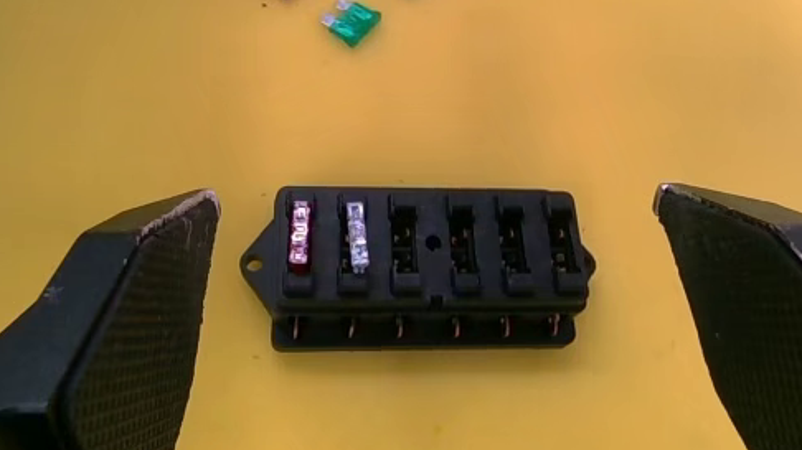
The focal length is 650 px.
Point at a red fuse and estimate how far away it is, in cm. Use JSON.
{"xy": [299, 257], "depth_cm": 16.6}
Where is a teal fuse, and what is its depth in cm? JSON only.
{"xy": [357, 18], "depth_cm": 24.2}
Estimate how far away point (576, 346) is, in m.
0.195
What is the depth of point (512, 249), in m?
0.184
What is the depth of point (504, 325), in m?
0.184
